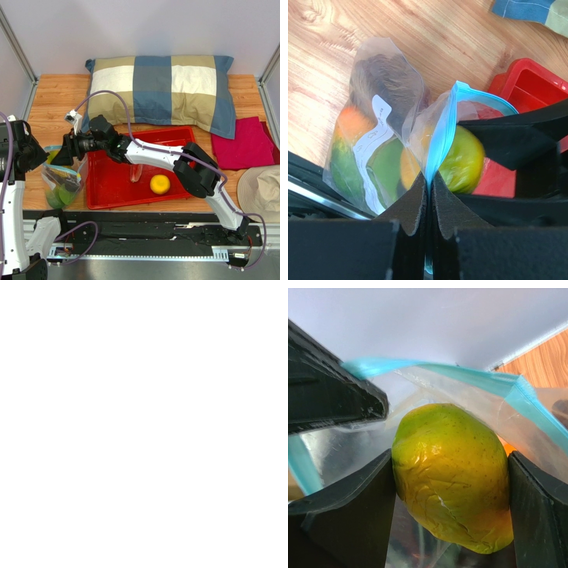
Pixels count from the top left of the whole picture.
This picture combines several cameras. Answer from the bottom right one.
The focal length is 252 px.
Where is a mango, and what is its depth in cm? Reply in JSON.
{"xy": [448, 454], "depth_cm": 11.6}
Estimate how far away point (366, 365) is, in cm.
12.1
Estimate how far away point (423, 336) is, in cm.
45.2
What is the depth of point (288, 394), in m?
0.111
